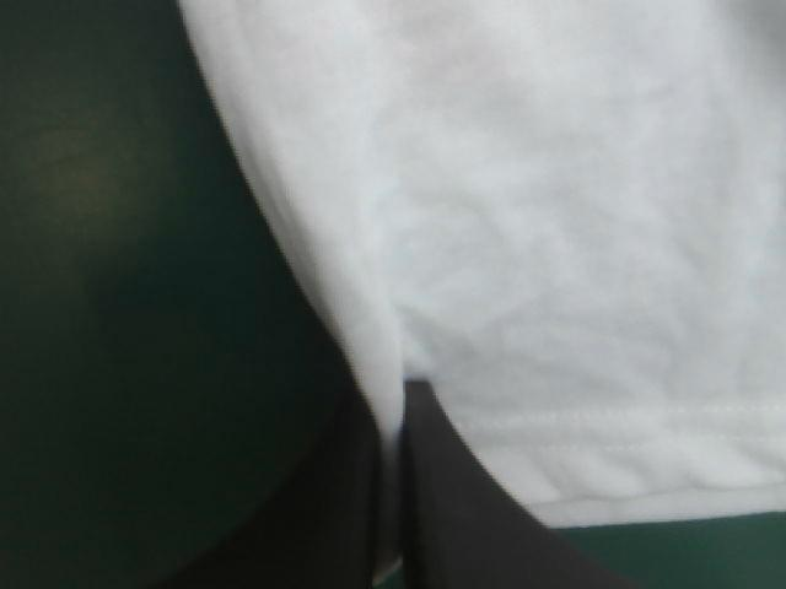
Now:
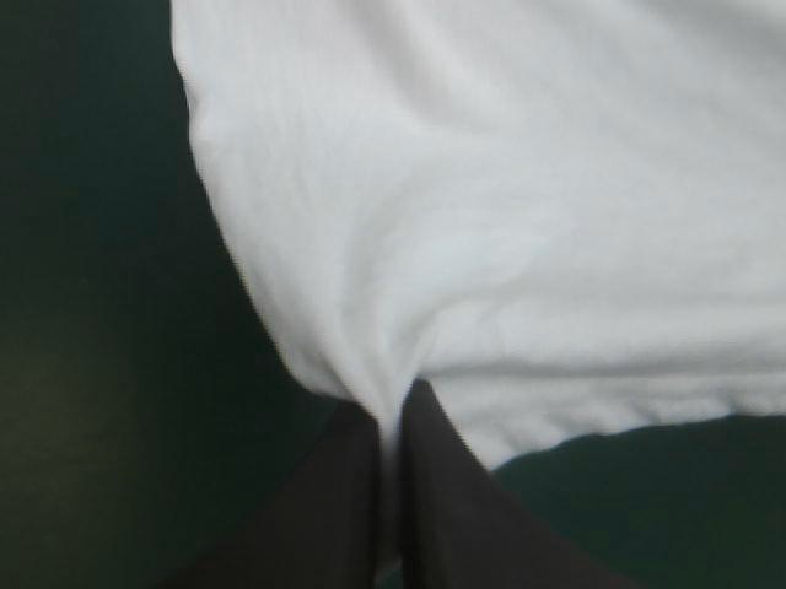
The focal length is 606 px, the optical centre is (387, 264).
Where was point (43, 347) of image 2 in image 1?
out of view
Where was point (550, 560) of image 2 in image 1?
on the gripper
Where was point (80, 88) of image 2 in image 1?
out of view
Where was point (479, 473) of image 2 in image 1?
on the gripper
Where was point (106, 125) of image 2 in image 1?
out of view
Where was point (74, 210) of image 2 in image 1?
out of view
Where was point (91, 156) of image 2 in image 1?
out of view
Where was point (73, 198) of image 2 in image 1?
out of view
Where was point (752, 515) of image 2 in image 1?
out of view
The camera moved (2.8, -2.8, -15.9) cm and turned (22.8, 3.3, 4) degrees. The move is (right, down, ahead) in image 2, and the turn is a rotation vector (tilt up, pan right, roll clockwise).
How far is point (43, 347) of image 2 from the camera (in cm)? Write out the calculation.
Same point in image 1: out of view, so can't triangulate
Estimated depth ≈ 24.0 cm
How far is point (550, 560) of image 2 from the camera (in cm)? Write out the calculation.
Same point in image 1: it moves with the camera, so can't triangulate
Estimated depth ≈ 6.3 cm
